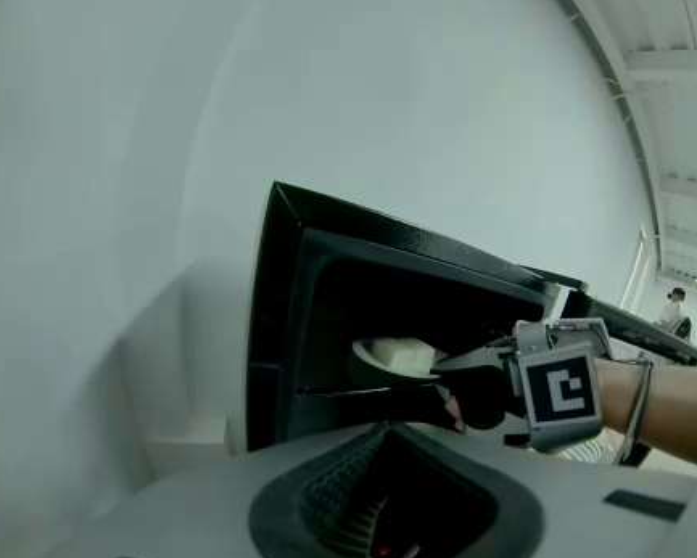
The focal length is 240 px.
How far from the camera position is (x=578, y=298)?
0.23 m

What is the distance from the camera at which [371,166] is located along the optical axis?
59.8cm

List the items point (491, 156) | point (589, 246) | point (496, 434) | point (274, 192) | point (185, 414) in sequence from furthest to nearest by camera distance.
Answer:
point (589, 246), point (491, 156), point (185, 414), point (496, 434), point (274, 192)

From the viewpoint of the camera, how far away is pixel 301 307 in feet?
0.47

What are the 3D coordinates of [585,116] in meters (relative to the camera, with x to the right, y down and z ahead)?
(1.208, -0.940, 0.821)

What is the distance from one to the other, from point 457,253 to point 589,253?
5.539 feet

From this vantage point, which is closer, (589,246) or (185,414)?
(185,414)

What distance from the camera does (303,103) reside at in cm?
51.4

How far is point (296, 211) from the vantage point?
0.429ft

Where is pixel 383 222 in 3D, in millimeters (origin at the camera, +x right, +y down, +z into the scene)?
(22, -36, 153)

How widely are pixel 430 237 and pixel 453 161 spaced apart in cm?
64.1

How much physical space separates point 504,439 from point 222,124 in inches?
27.49

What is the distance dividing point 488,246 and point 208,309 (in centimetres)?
89.0

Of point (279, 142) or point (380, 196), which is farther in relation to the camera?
point (380, 196)

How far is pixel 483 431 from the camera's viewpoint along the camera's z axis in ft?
0.53

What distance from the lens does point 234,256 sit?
1.841 feet

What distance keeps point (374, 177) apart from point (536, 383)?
1.932 ft

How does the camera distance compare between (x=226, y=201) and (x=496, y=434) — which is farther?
(x=226, y=201)

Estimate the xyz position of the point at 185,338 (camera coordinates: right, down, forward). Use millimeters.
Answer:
(-418, 141, 567)

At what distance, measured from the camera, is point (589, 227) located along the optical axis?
1.03 m

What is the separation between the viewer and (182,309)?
549 millimetres

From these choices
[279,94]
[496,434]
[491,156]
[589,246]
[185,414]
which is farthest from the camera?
[589,246]

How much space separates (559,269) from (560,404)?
4.261 feet
